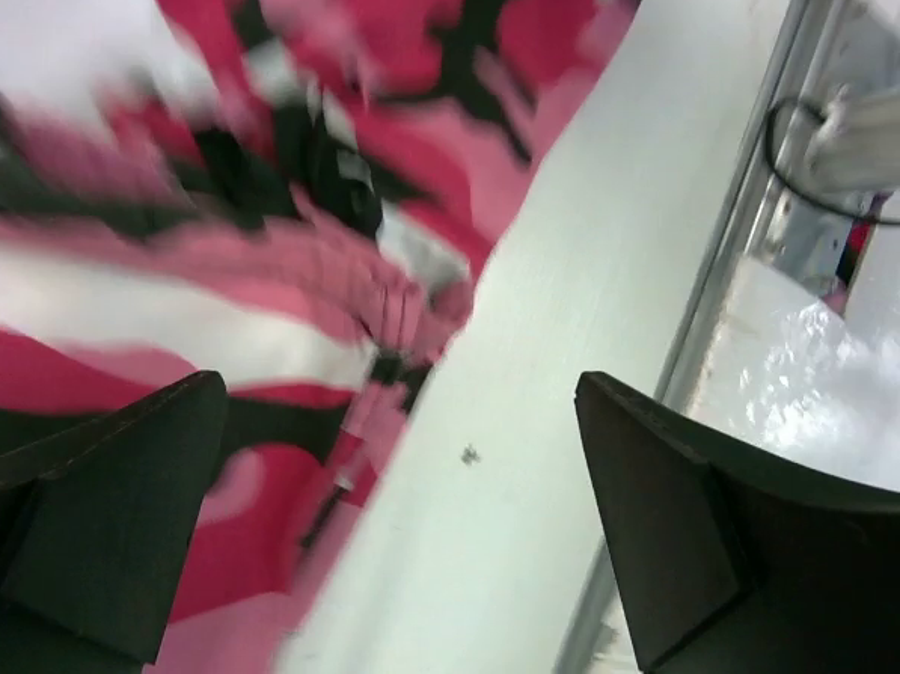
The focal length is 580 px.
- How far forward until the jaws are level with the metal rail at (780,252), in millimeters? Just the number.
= 215
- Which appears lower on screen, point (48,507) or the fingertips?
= point (48,507)
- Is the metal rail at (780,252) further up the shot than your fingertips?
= yes
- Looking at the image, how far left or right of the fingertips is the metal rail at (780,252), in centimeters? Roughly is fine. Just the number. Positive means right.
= 27
